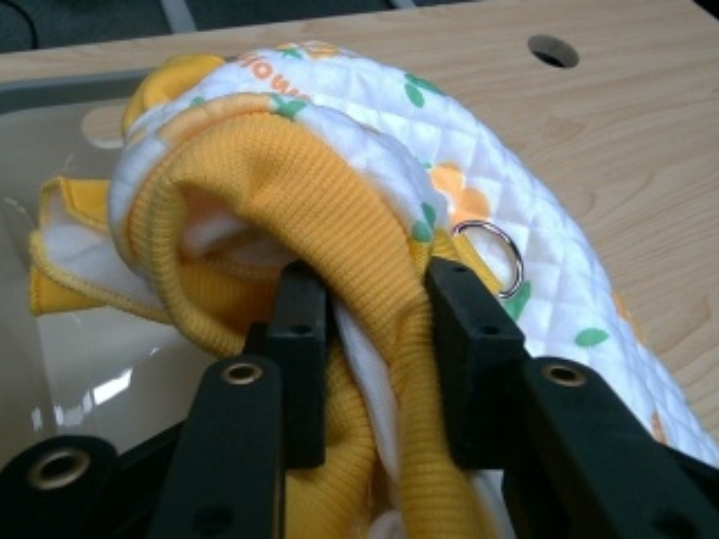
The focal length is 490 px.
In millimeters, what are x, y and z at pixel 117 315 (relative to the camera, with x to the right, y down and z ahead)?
(-118, 23, 230)

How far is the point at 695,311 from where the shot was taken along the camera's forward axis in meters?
0.321

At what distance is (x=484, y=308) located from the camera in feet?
0.269

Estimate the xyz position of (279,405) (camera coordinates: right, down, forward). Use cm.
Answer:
(-1.0, 1.8, 6.3)

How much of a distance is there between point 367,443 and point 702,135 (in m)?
0.469

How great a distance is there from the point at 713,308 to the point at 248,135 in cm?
34.8

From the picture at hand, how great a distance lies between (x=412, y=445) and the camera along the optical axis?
0.080m

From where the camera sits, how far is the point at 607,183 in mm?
371

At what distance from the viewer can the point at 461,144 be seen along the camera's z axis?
14.4 cm

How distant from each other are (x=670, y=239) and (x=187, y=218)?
362 mm

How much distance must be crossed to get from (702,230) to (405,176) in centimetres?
35.6

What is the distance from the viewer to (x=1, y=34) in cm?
116.9

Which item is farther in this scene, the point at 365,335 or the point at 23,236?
the point at 23,236

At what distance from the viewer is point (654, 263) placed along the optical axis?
13.24 inches

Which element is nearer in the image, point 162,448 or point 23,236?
point 162,448

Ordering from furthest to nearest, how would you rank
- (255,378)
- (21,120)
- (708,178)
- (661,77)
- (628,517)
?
(661,77)
(708,178)
(21,120)
(255,378)
(628,517)

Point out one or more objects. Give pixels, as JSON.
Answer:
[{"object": "small metal ring", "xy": [490, 257]}]

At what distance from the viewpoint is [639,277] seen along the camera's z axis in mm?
327
